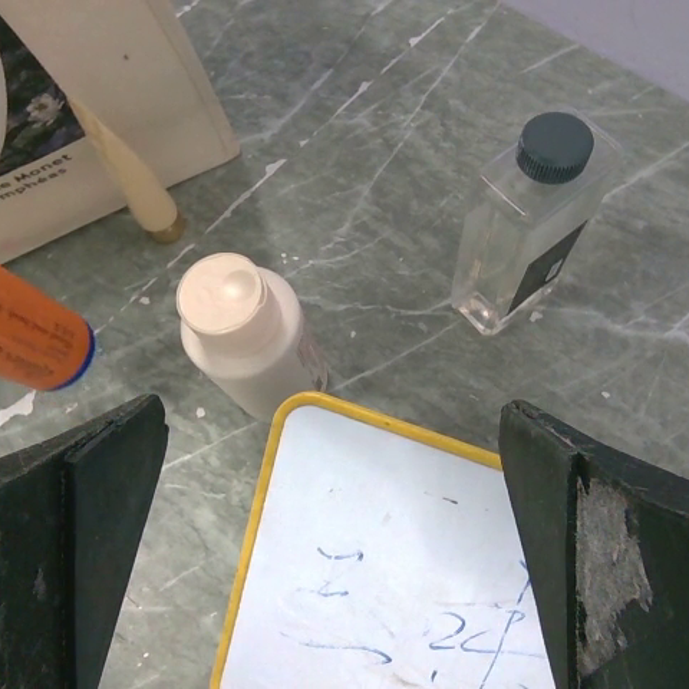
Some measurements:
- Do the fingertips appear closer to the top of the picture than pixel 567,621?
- yes
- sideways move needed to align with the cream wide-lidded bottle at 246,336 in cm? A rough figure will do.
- left 5 cm
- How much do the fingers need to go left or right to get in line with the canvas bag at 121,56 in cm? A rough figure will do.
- left 17 cm
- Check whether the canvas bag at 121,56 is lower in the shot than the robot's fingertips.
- no
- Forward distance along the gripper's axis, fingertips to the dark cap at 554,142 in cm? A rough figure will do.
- about 17 cm
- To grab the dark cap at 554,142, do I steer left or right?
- right
